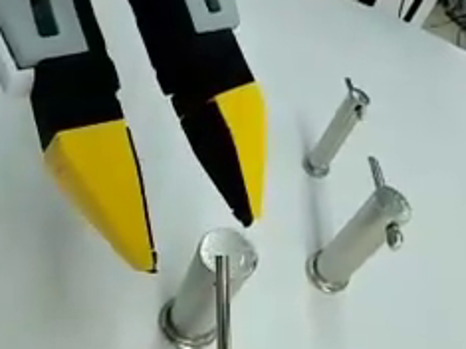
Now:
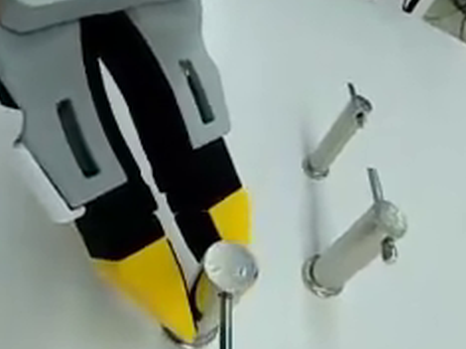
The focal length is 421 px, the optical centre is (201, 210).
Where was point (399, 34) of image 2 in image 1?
[396, 39]
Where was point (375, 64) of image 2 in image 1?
[372, 68]
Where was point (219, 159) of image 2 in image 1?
moved
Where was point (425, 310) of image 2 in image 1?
[432, 306]
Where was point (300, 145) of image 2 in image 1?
[300, 144]
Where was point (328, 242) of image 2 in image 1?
[330, 237]
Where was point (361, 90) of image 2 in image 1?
[359, 84]
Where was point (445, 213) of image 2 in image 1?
[447, 210]
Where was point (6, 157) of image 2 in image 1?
[3, 155]
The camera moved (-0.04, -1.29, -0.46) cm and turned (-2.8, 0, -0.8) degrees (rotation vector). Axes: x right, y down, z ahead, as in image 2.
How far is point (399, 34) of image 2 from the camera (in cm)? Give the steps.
Same point in image 1: (396, 39)
Lens distortion: too large to triangulate
Depth by eye ~ 45.1 cm
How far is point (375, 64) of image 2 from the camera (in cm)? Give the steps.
Same point in image 1: (372, 68)
Lens distortion: too large to triangulate
Depth by eye ~ 38.3 cm
